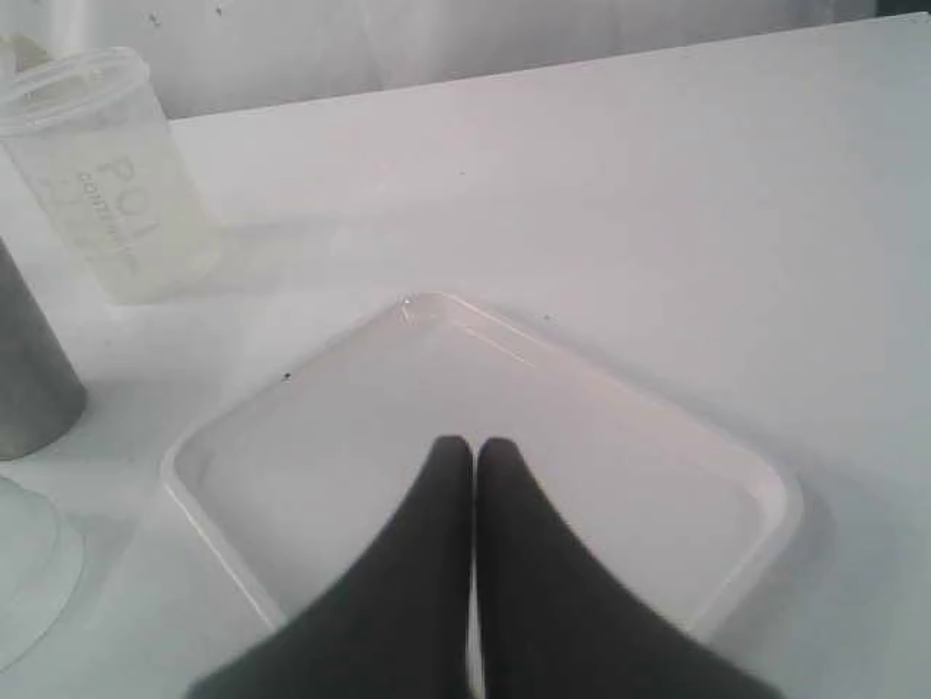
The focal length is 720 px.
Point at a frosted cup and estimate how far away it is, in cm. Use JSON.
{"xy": [112, 175], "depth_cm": 43.6}
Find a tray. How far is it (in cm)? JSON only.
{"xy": [291, 453], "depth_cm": 34.9}
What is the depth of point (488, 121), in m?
0.639
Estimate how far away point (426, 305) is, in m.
0.419
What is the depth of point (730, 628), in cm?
24.7
